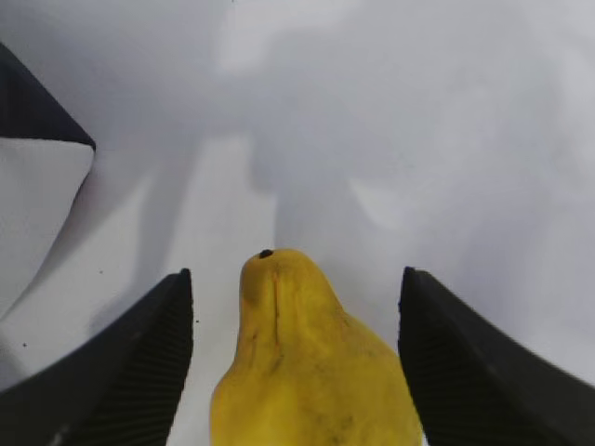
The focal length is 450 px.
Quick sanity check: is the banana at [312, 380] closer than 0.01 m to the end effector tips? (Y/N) N
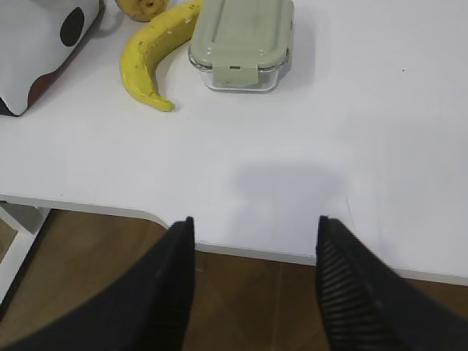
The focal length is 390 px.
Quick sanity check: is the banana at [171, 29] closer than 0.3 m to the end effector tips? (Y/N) N
